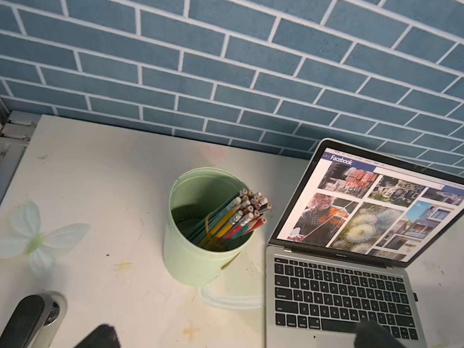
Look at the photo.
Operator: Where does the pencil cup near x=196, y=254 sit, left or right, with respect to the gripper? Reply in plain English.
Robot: To bring the tool in line with the pencil cup near x=196, y=254, nudge it left.
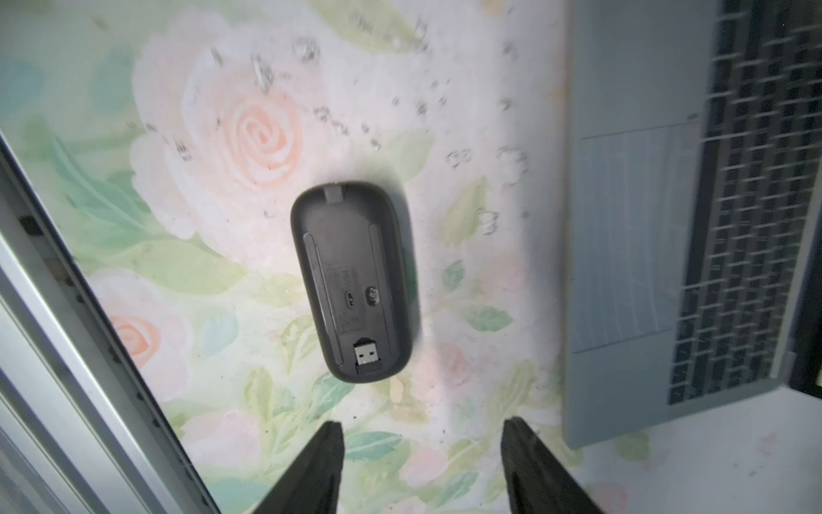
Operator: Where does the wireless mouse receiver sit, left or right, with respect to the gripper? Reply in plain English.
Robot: To bring the tool in line with the wireless mouse receiver, nudge it left.
